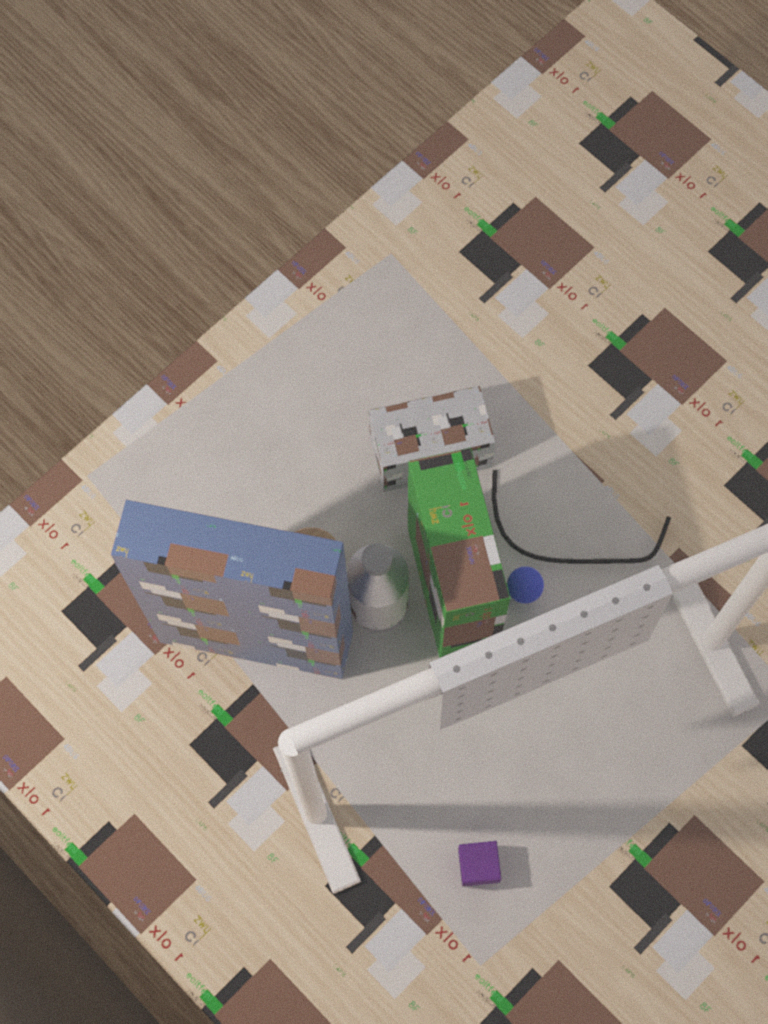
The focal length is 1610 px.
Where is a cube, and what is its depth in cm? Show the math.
Pixel: (479, 863)
Edge pixels: (477, 842), (481, 884)
Size in the image = √((481 - 477)² + (884 - 842)²) = 42 px
True size ≈ 4.2 cm
Distance from the camera = focal length · true size / size in the image = 1610 · 4.2 / 42 = 161.0 cm
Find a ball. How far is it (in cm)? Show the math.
Pixel: (525, 584)
Edge pixels: (525, 566), (525, 603)
Size in the image = 603 - 566 = 37 px
True size ≈ 3.9 cm
Distance from the camera = focal length · true size / size in the image = 1610 · 3.9 / 37 = 169.7 cm
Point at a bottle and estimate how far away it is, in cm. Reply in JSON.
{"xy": [378, 587], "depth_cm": 158.8}
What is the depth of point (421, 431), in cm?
170.6
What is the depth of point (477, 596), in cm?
151.0
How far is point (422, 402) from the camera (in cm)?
171.7
